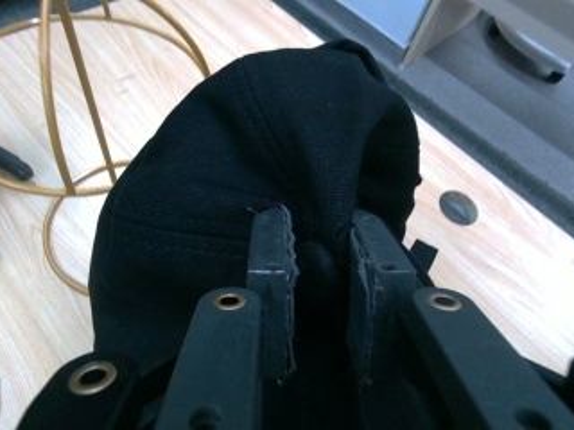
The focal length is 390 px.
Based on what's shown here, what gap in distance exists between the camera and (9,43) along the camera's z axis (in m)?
0.49

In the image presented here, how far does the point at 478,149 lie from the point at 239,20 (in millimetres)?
1108

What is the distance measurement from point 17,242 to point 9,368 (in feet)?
0.38

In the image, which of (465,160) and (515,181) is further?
(515,181)

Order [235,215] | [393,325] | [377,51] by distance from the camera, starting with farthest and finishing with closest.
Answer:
[377,51]
[235,215]
[393,325]

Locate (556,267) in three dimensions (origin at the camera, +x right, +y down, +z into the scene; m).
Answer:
(0.312, 0.061, 0.454)

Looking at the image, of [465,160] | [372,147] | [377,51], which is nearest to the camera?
[372,147]

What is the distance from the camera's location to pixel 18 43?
496mm

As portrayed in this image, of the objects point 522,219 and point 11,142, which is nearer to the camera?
point 11,142

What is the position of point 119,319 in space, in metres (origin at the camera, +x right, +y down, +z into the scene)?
(-0.058, 0.036, 0.132)

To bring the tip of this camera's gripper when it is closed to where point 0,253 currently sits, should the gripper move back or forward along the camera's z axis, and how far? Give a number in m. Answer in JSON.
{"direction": "forward", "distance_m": 0.242}

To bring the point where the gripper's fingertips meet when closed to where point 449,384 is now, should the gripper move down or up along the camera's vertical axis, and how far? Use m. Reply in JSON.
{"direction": "down", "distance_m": 0.017}

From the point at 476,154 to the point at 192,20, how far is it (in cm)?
114.7

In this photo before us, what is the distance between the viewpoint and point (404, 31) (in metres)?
1.48

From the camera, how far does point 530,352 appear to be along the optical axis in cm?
39.4

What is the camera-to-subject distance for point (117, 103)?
1.545 feet

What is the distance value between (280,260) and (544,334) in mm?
437

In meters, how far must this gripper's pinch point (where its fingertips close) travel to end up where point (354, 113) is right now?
0.04

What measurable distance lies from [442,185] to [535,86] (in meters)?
1.52

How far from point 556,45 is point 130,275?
1479mm

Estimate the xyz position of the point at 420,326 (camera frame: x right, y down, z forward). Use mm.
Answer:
(23, 19, 66)

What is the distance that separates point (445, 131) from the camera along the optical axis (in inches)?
56.08

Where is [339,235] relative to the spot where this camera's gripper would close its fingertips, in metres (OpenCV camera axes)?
(0.007, -0.001, -0.013)

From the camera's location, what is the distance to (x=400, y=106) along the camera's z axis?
0.14m

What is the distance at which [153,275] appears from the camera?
118 millimetres

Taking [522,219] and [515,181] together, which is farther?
[515,181]

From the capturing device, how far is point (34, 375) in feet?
1.02
